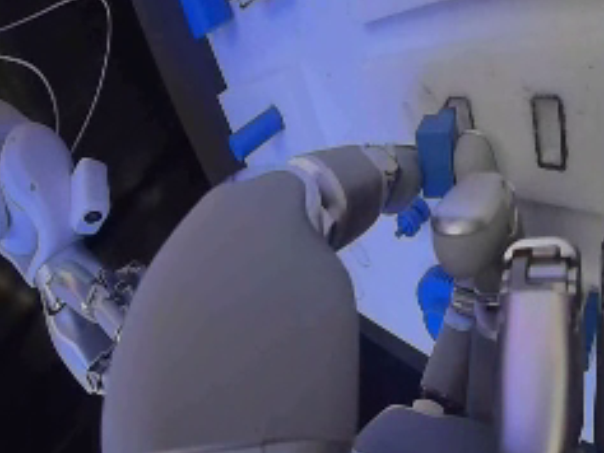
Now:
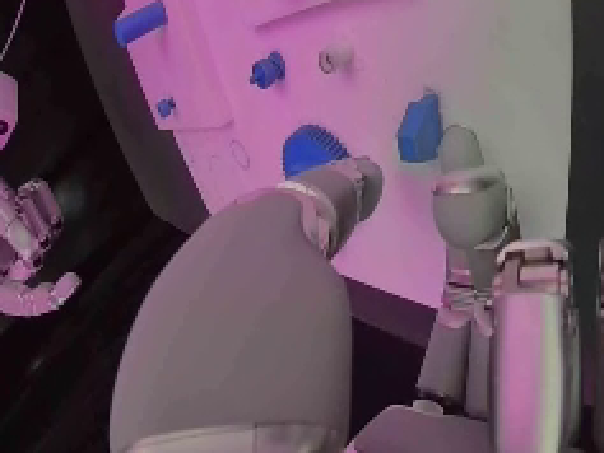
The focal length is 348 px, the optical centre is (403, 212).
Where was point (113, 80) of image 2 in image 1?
[204, 132]
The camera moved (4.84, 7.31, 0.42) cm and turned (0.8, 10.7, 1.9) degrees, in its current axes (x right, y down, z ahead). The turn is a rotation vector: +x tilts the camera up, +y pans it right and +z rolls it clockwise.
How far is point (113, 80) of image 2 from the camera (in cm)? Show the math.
Same point in image 1: (204, 132)
Lens distortion: too large to triangulate
Depth by eye ≈ 35.9 cm
